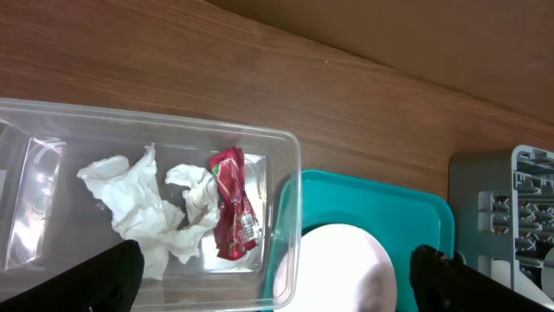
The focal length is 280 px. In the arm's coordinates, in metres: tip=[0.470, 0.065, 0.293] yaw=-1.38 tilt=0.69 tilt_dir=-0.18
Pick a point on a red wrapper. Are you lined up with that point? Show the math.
Red wrapper: pixel (237, 229)
Going straight down, the gripper lands at: (217, 220)
Offset right in the picture: about 0.025 m
Offset up in the picture: about -0.011 m
Picture right, in the arm's axes = (cos(yaw), sin(yaw)) = (cos(-1.38), sin(-1.38)) = (0.190, -0.982)
Picture up, in the arm's axes = (-sin(yaw), cos(yaw)) = (0.982, 0.190)
Move = offset right * picture right + offset up * picture up = 0.025 * (0.190, -0.982) + (-0.011) * (0.982, 0.190) = (-0.006, -0.027) m
Goal = tip + move = (0.470, 0.065) + (-0.006, -0.027) = (0.464, 0.038) m
Distance to move = sqrt((-0.006)^2 + (-0.027)^2) = 0.028 m
Lined up (within 0.02 m)? 0.028 >= 0.02, so no
